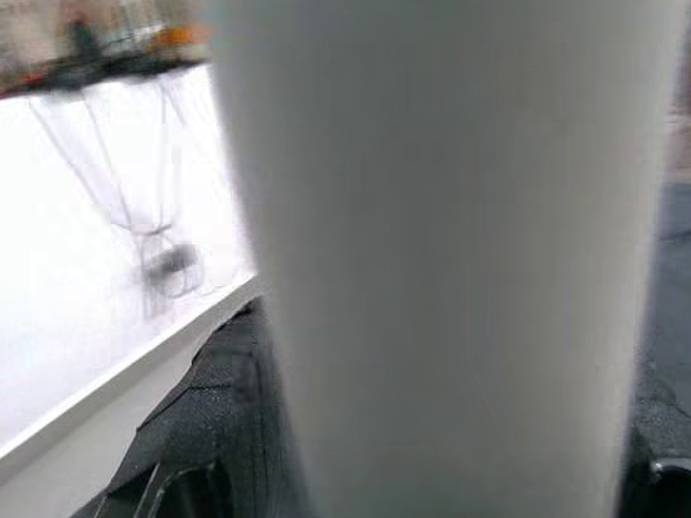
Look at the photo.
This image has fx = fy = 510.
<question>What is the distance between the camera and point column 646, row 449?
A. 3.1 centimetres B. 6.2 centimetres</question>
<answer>B.</answer>
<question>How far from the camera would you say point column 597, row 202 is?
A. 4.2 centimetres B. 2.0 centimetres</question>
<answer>A.</answer>
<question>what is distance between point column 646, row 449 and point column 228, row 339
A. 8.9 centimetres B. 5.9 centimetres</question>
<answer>B.</answer>
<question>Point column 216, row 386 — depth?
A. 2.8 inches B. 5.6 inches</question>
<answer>A.</answer>
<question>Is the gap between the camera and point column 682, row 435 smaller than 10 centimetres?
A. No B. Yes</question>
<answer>B.</answer>
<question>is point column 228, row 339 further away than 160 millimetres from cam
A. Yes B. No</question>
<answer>B.</answer>
